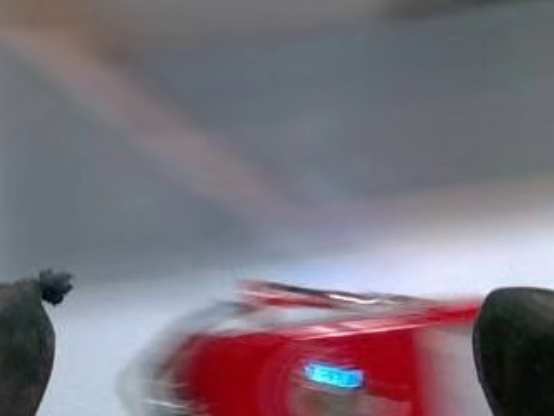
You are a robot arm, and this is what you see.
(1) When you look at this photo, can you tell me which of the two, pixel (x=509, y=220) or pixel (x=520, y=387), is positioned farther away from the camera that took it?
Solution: Pixel (x=509, y=220)
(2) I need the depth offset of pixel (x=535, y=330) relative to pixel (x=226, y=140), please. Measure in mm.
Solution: -650 mm
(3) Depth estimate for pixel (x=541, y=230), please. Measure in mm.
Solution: 789 mm
